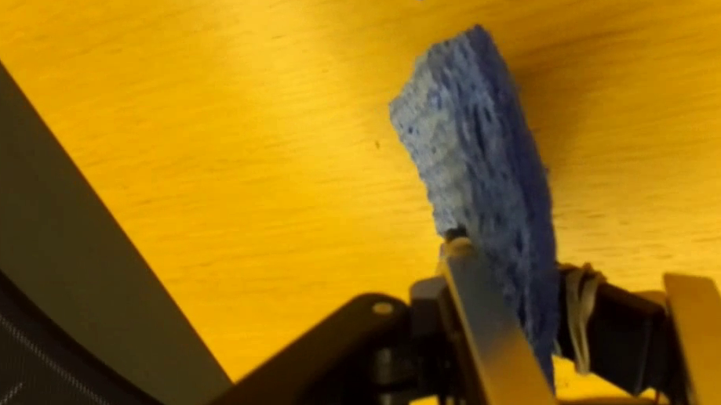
Question: Determine whether the spot at column 669, row 388 is located at a distance greater than 3 cm from the camera.
Answer: Yep.

Question: Please determine whether the sponge at column 493, row 171 is closer to the camera than the spot at column 545, row 12.
Answer: Yep.

Question: Guess how far the spot at column 718, row 189 is from the lens.
Answer: Roughly 18 cm from the viewpoint.

Question: How far is the spot at column 292, row 247 located from the sponge at column 493, row 171?
Answer: Somewhere around 14 cm.

Question: Roughly how far is the spot at column 718, row 189 from the spot at column 545, row 12 in the actual scene?
Answer: 8 cm or so.

Question: Is the spot at column 347, row 161 in front of the spot at column 38, row 236, as seen from the camera?
Answer: Yep.

Question: How much distance separates the camera from the spot at column 292, row 247?
Answer: 26 cm, roughly.

